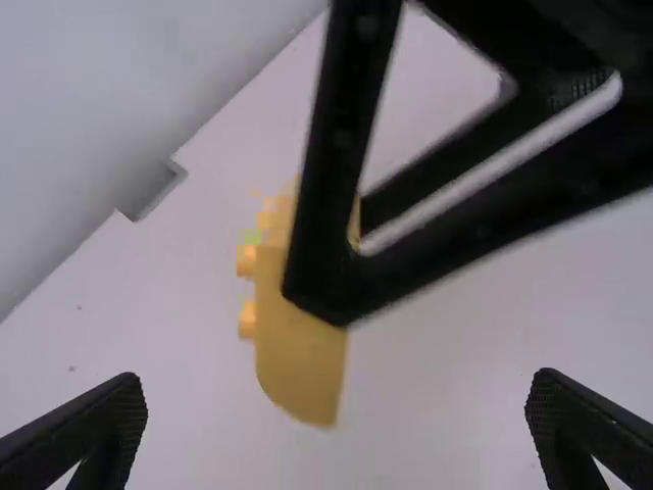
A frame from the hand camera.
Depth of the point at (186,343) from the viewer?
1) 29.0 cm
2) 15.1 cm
1) 29.0 cm
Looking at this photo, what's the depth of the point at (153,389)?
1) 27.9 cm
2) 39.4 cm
1) 27.9 cm
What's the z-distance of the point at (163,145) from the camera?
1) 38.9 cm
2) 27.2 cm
1) 38.9 cm
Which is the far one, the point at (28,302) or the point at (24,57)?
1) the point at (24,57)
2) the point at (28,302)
2) the point at (28,302)
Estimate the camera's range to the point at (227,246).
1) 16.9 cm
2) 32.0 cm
2) 32.0 cm
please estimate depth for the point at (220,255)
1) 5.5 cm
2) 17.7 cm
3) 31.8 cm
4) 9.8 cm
3) 31.8 cm
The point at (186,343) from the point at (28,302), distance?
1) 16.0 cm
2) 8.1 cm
1) 16.0 cm
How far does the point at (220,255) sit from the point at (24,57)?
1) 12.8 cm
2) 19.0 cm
2) 19.0 cm
